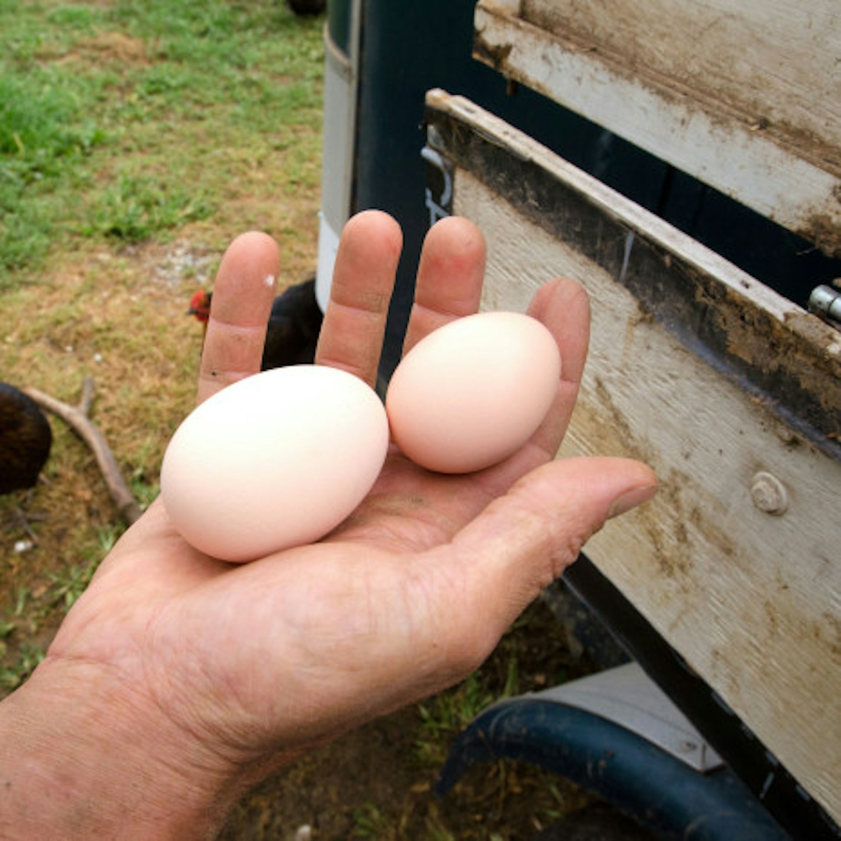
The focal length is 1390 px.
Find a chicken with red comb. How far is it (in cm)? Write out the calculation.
Position in the image: (281, 325)
Edges: (190, 306), (318, 332)
Size in the image = √((318 − 190)² + (332 − 306)²) = 131 px
Physical size ≈ 26.0 cm
Distance from the camera = focal length × physical size ÷ size in the image = 1390 × 26.0 ÷ 131 = 275.9 cm
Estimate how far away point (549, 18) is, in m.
1.513
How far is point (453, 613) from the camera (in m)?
1.314
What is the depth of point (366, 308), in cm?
168.5
